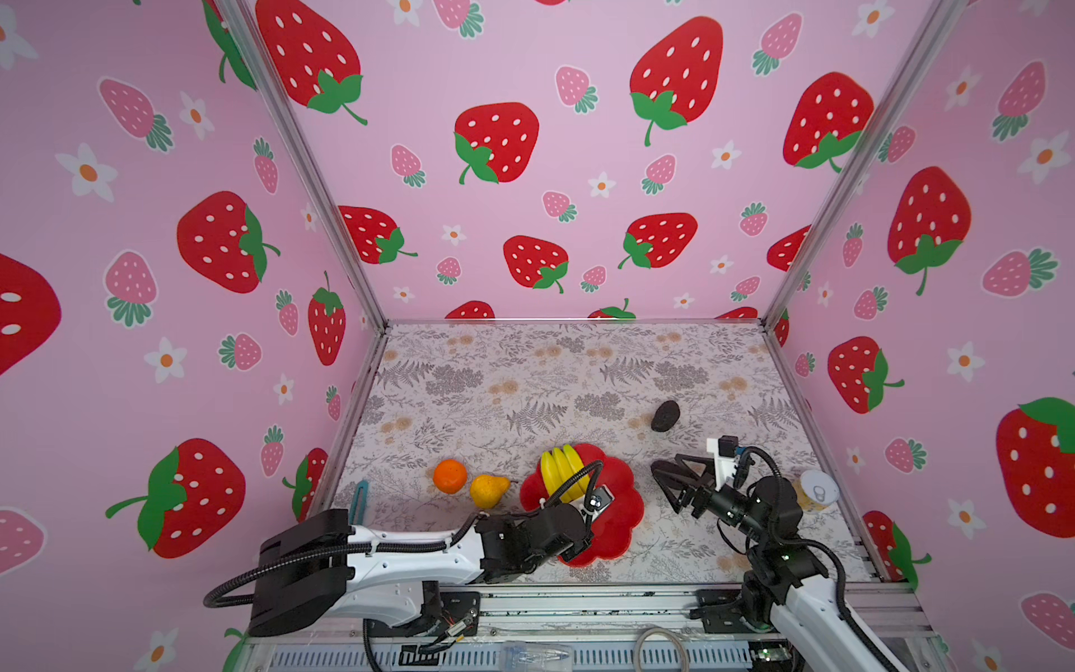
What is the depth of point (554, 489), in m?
0.847
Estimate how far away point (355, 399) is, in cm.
112.8
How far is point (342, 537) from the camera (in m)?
0.463
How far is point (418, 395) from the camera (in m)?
1.078
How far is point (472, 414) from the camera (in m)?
1.042
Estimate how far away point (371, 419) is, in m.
1.031
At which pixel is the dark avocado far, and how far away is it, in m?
(666, 415), 0.995 m
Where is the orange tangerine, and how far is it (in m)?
(450, 476), 0.871 m
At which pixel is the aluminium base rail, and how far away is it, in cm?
(480, 627), 74.5 cm
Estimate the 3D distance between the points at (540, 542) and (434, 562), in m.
0.151
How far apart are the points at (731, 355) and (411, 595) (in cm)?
98.2
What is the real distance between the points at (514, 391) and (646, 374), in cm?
36.1
